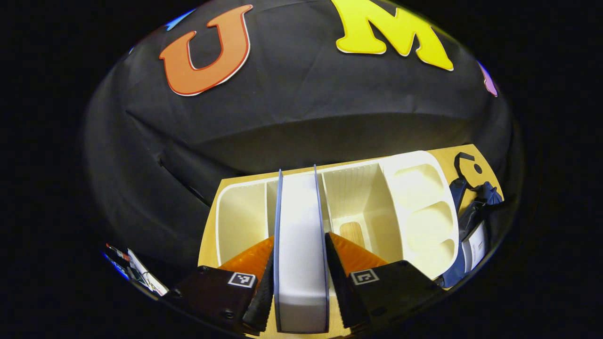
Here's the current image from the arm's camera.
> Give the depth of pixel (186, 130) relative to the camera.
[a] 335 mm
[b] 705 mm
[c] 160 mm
[a]
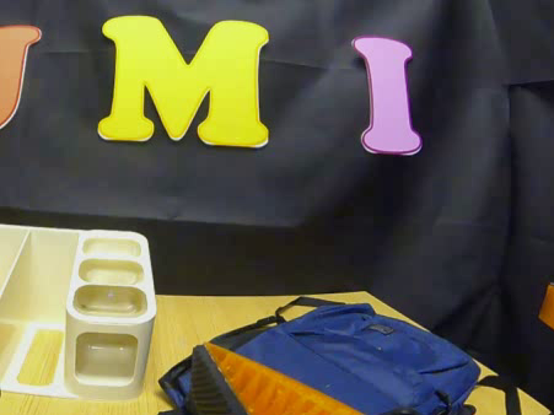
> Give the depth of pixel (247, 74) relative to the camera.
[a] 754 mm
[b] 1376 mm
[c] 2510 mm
[a]
